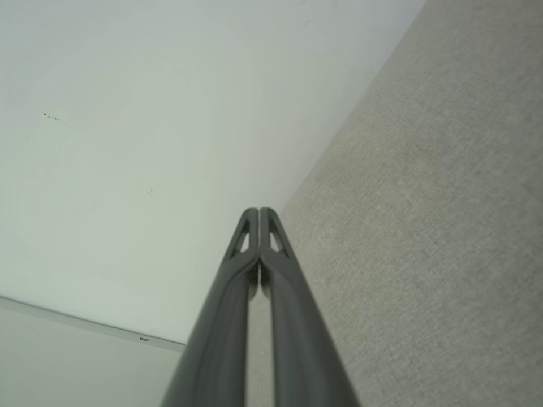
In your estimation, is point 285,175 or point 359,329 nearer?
point 359,329

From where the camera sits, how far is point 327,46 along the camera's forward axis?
0.53m

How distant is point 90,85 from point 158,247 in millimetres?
441

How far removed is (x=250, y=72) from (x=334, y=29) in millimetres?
176

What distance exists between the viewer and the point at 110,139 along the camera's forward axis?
1.985 feet

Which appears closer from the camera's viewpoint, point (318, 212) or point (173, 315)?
point (318, 212)

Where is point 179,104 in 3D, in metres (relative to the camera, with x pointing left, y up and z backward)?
(0.195, 0.210, -0.575)

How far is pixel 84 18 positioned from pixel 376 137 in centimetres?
56.8

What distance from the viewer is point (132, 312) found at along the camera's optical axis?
36.03 inches

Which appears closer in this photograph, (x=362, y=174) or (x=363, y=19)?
(x=362, y=174)

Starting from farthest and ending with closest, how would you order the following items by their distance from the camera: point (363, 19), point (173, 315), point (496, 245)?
point (173, 315) > point (363, 19) > point (496, 245)

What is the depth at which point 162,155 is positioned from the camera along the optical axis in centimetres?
63.1

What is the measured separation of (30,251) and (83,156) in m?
0.39

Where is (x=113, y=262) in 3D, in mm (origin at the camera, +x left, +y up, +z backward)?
(466, -173, -793)

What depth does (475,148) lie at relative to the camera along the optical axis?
0.620ft

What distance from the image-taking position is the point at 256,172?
2.183ft

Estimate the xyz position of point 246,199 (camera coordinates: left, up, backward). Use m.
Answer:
(0.063, 0.011, -0.703)

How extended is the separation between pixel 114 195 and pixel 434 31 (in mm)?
705

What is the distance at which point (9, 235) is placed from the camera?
72.5 cm

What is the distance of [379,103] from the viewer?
1.065ft

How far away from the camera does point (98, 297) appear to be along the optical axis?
86.7 centimetres

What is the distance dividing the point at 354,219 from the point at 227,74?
426 mm

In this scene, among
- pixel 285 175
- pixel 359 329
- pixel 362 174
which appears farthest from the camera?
pixel 285 175
